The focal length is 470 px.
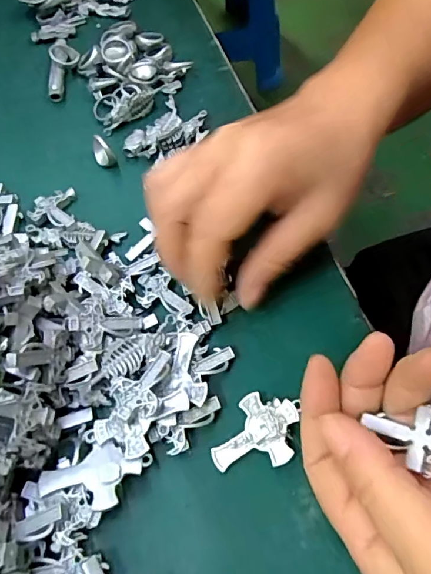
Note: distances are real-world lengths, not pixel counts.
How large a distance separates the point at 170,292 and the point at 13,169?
0.14 m

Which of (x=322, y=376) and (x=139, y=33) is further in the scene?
(x=139, y=33)

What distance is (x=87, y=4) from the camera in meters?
0.37

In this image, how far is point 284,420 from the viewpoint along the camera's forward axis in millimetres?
229

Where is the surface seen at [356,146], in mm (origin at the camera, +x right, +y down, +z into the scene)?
(68, -69, 219)

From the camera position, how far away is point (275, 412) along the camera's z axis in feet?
0.76

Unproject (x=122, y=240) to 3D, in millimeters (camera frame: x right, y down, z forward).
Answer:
(-55, -29, 279)

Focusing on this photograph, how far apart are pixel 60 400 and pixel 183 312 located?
2.82 inches

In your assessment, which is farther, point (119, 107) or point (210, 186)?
point (119, 107)

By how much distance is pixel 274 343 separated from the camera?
0.831ft

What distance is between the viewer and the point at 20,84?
34.0 centimetres

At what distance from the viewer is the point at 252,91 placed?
1266mm

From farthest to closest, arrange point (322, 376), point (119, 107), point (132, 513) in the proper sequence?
1. point (119, 107)
2. point (132, 513)
3. point (322, 376)

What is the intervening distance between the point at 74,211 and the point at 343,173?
16.7 centimetres

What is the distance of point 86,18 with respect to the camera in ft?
1.20

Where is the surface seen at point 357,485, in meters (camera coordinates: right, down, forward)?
(0.048, 0.066, 0.173)

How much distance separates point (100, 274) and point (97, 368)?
0.151ft

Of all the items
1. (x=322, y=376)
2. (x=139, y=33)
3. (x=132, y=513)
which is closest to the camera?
(x=322, y=376)

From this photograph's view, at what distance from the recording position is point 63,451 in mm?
233

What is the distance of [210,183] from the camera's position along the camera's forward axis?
20.6cm

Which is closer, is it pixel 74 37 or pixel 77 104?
pixel 77 104

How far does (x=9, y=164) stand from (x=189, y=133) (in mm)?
122

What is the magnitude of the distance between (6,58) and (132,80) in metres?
0.12
